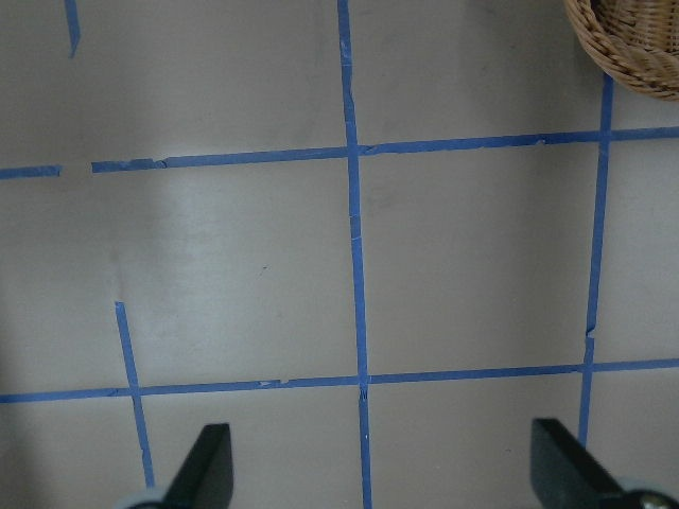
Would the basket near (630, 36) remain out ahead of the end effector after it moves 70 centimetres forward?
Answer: Nope.
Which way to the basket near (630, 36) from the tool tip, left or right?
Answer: right
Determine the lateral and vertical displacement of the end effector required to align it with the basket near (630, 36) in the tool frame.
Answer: Right 23.8 centimetres and up 21.6 centimetres.
